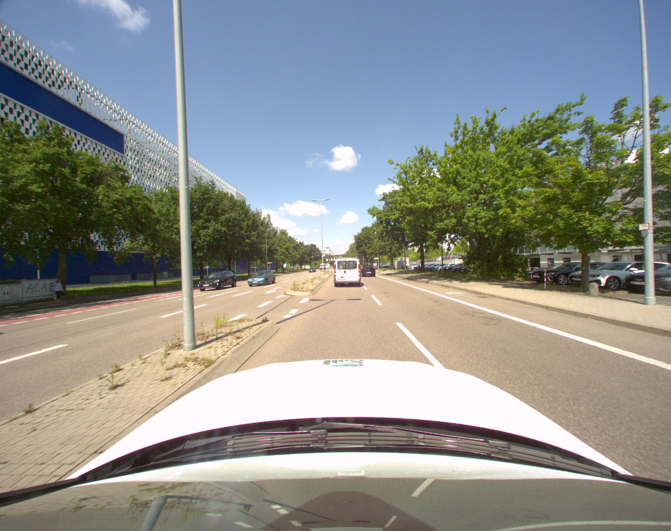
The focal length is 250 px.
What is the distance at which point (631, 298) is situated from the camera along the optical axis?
334 inches

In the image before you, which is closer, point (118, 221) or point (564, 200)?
point (564, 200)

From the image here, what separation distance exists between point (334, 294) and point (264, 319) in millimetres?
6923

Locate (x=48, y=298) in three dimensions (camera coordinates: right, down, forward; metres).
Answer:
(-21.49, 2.52, 18.48)

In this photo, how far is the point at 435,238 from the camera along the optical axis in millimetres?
19368

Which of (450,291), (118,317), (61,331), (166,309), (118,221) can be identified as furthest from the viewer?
(118,221)

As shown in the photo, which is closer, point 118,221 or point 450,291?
point 450,291

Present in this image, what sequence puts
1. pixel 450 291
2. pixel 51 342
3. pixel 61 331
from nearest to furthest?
pixel 51 342 → pixel 61 331 → pixel 450 291

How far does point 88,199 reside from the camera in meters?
19.1

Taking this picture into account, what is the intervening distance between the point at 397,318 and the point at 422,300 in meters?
3.85

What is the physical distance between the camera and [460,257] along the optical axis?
21.6 m

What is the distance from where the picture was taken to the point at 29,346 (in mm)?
5756

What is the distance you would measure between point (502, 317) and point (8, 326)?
16.9 meters

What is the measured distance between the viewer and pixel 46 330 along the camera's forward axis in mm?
7778

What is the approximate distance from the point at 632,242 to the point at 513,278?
967 centimetres

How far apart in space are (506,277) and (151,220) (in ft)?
97.1

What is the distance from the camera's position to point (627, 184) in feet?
33.4

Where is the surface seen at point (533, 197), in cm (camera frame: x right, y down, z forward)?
(989, -335, 1286)

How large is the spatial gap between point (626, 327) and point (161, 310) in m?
15.1

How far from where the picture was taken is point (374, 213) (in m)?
32.0

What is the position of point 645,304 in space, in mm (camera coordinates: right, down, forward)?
(8944, 1178, 7348)

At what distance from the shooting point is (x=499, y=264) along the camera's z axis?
19254 millimetres
